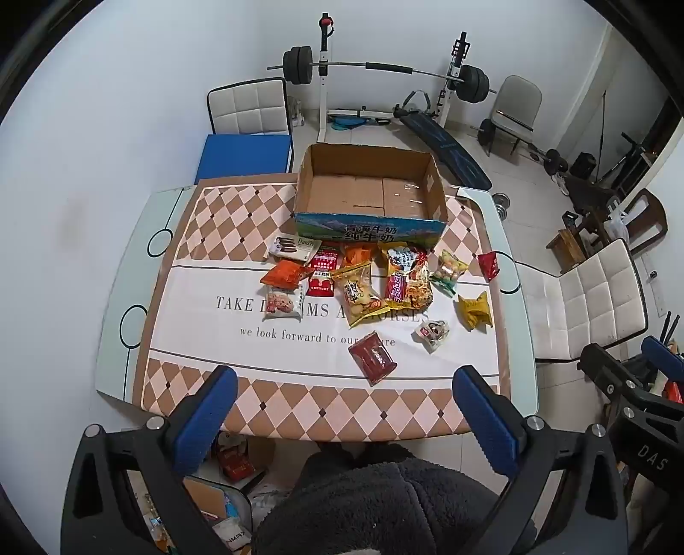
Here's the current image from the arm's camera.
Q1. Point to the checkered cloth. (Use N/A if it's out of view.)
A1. 299,410

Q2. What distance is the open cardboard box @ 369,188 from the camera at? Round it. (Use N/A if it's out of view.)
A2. 71cm

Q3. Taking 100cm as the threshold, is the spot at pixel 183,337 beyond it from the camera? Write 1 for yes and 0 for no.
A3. 0

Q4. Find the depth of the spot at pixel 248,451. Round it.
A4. 91cm

